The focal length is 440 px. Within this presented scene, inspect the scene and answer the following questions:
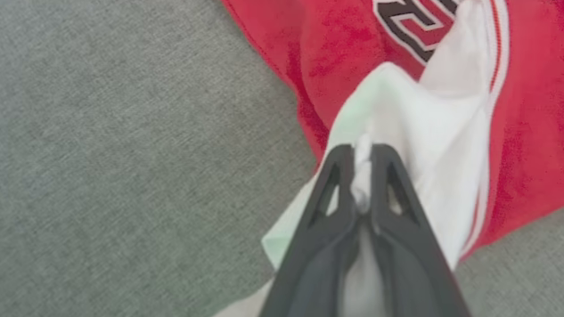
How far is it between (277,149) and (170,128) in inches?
1.65

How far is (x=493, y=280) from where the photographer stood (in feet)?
0.554

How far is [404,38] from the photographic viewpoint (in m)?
0.170

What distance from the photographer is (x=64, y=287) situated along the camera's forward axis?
0.571 ft

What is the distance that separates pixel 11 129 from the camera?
7.22 inches

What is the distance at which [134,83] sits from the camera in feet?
0.603

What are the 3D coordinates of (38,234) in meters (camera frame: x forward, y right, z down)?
(0.177, -0.085, 0.026)

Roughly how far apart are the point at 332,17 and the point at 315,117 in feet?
0.133

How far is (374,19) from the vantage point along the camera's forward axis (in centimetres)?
17.1

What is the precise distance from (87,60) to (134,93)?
24mm

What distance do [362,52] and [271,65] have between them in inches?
1.59

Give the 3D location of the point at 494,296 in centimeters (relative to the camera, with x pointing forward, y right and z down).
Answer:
(16.8, 8.2, 5.5)

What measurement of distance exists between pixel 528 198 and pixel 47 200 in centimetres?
18.3

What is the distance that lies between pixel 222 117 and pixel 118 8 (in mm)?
66

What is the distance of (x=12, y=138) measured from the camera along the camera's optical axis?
0.183 m

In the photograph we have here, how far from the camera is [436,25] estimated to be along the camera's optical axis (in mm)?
170

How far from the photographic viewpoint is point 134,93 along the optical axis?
183 millimetres

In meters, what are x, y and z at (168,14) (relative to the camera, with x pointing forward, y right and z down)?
(0.188, -0.048, -0.061)
